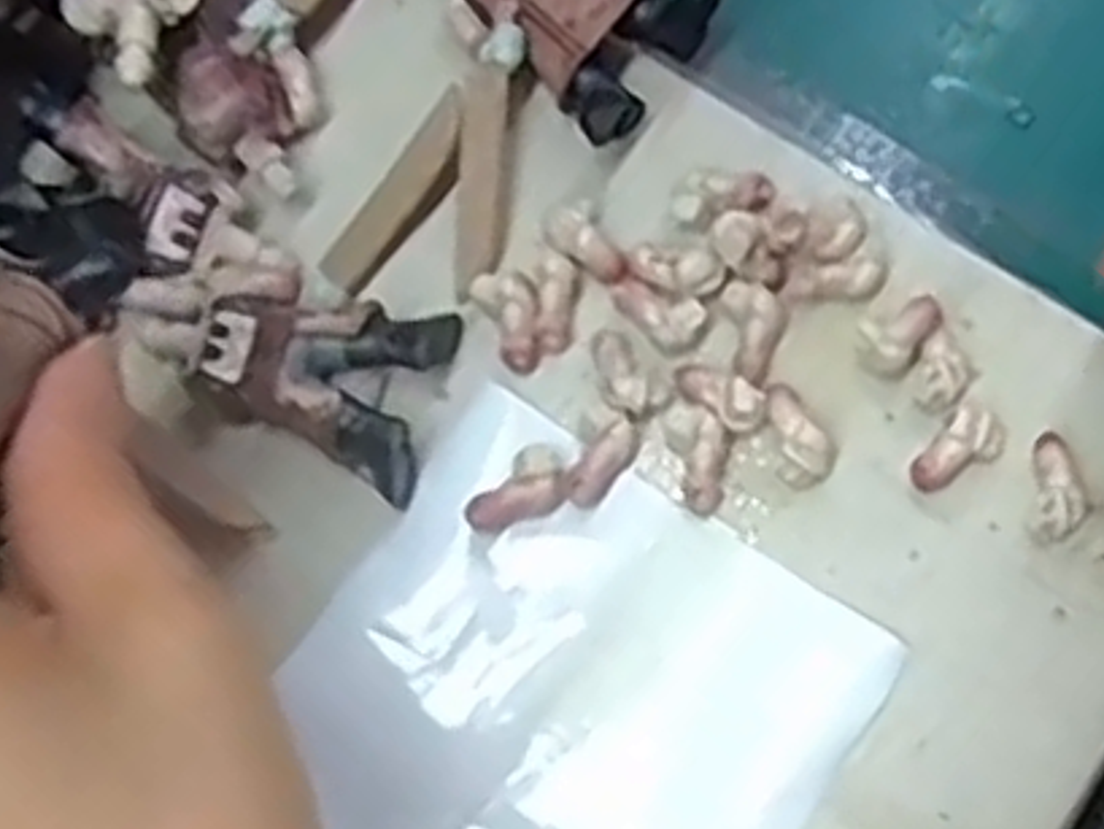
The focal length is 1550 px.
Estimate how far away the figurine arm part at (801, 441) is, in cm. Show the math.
Edge pixels: (778, 383), (814, 485)
True size ≈ 2.1 cm
Apparent size = sqrt((814 - 778)^2 + (485 - 383)^2) = 108 px
Distance = focal length * true size / apparent size = 1550 * 2.1 / 108 = 30.1 cm
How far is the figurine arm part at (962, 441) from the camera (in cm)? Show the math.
Edge pixels: (988, 408), (921, 493)
True size ≈ 2.1 cm
Apparent size = sqrt((988 - 921)^2 + (493 - 408)^2) = 108 px
Distance = focal length * true size / apparent size = 1550 * 2.1 / 108 = 30.1 cm
